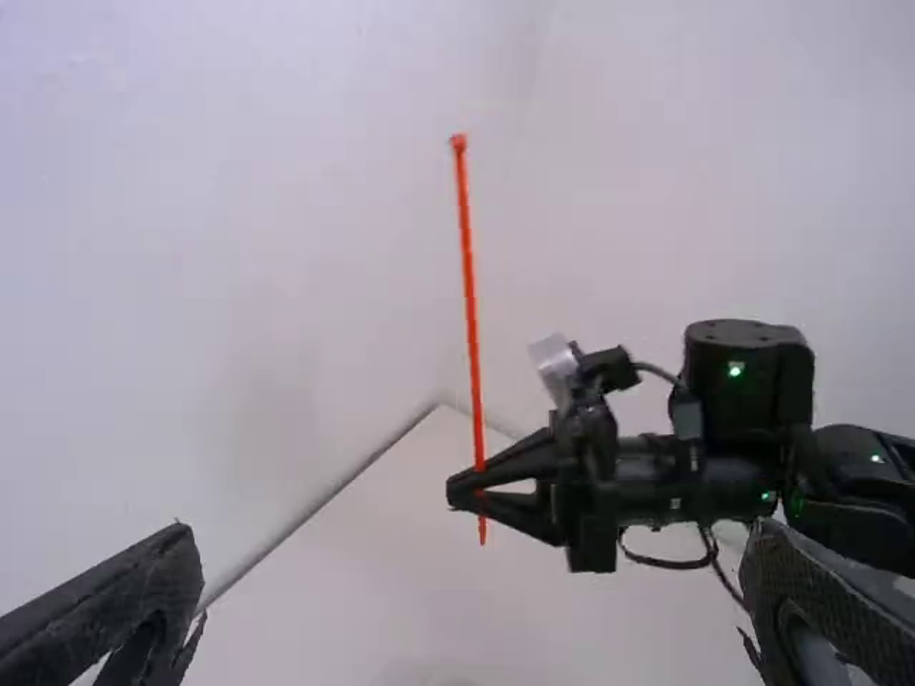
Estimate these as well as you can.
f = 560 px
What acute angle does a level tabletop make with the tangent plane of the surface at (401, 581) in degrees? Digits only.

0

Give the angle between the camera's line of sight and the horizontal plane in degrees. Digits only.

24

